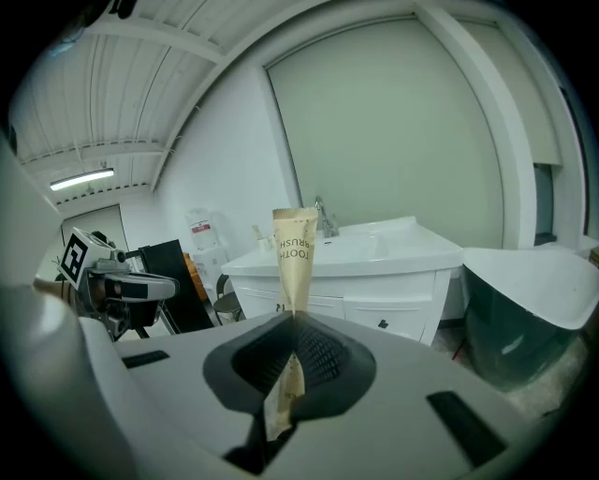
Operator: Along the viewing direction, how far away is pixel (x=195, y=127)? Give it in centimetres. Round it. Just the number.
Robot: 128
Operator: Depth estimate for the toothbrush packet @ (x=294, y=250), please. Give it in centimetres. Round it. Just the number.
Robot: 13
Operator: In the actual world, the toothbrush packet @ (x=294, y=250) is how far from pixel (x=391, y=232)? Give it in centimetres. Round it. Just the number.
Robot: 73
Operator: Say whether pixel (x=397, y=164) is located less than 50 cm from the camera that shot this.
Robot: No
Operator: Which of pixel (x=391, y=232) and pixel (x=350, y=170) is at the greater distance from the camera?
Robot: pixel (x=350, y=170)
